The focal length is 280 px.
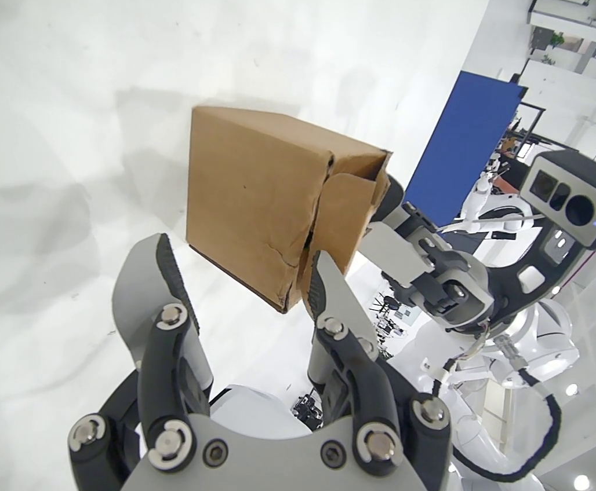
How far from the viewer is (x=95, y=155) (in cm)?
10.8

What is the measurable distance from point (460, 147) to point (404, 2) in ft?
2.593

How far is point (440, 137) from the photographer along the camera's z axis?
3.094ft

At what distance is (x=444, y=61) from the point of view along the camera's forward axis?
0.448m

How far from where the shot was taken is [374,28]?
0.241m

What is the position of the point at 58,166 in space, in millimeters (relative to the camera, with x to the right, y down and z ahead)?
(-93, -31, 98)

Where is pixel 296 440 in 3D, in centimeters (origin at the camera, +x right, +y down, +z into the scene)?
(0.0, 4.3, 5.9)

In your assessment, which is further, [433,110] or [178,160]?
[433,110]

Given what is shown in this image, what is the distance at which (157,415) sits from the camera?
58 mm

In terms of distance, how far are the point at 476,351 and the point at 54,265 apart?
0.923ft

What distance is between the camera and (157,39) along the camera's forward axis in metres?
0.108

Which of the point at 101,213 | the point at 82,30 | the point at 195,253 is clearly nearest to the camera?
the point at 82,30

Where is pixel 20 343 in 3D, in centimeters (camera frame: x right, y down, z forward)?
(-13.2, 4.6, 11.3)

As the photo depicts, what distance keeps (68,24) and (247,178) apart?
8.4 centimetres

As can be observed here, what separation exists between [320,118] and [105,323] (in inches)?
8.73

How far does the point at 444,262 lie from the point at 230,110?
15.7cm

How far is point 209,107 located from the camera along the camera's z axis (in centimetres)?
14.2

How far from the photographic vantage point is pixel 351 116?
28.4 cm

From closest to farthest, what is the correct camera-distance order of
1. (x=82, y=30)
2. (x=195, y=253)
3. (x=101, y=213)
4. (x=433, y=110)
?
(x=82, y=30) < (x=101, y=213) < (x=195, y=253) < (x=433, y=110)

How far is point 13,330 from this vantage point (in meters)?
0.108

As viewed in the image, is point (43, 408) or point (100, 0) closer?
point (100, 0)

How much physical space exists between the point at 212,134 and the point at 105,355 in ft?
0.499
